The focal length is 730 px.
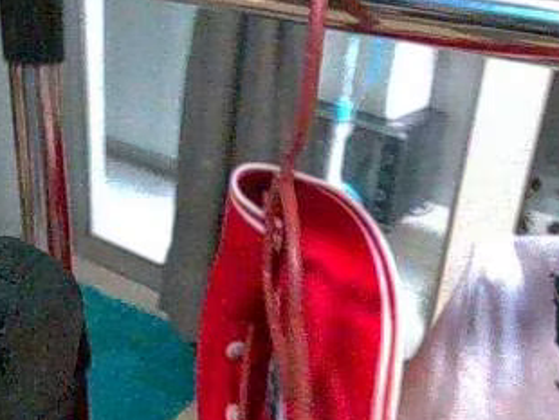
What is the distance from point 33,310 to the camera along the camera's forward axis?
0.265 ft

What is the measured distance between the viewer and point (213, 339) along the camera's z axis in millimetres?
366

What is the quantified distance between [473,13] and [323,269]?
13.4 centimetres

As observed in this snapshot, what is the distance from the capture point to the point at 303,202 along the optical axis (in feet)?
1.048

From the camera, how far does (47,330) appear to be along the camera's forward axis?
81 millimetres

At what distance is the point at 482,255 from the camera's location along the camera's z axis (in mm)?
345

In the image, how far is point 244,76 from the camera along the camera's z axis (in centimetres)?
120.8

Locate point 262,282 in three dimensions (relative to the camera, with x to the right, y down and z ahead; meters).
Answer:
(-0.008, 0.032, 0.321)

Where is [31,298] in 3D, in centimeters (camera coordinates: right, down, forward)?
(-2.8, 1.0, 8.2)

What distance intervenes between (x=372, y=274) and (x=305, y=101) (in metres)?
0.089

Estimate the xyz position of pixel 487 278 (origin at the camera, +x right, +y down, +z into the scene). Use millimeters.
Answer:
(97, 32, 341)

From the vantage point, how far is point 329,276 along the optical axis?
30.5cm

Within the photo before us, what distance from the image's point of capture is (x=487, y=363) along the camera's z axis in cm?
34.1

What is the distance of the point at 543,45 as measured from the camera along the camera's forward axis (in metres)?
0.202
